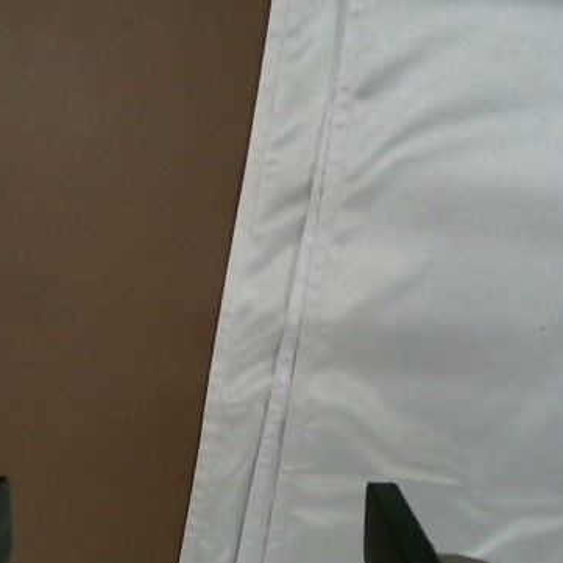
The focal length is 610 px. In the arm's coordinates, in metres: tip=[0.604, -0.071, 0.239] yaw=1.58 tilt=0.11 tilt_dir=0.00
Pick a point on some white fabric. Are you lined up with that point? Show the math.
White fabric: pixel (468, 314)
Going straight down, the gripper lands at: (210, 302)
Gap right in the picture ≈ 0.172 m
Gap up in the picture ≈ -0.012 m
Picture right, in the arm's axes = (cos(yaw), sin(yaw)) = (cos(1.58), sin(1.58)) = (-0.009, 1.000)
Picture up, in the arm's axes = (-sin(yaw), cos(yaw)) = (-1.000, -0.009)
Move = gap right × picture right + gap up × picture up = 0.172 × (-0.009, 1.000) + (-0.012) × (-1.000, -0.009) = (0.010, 0.172) m
Target = tip + move = (0.604, -0.071) + (0.010, 0.172) = (0.614, 0.101) m
Length of the move = √(0.010² + 0.172²) = 0.172 m
Lined up (within 0.02 m)? 0.172 ≥ 0.02, so no
